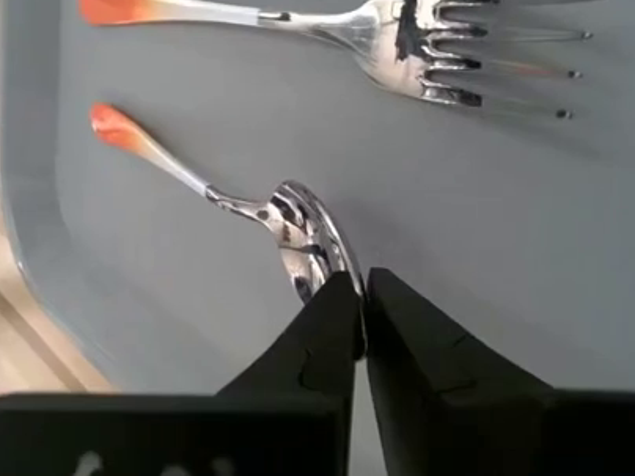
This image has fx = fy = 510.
- finger-to-fork @ (401, 32) gap: 63 millimeters.
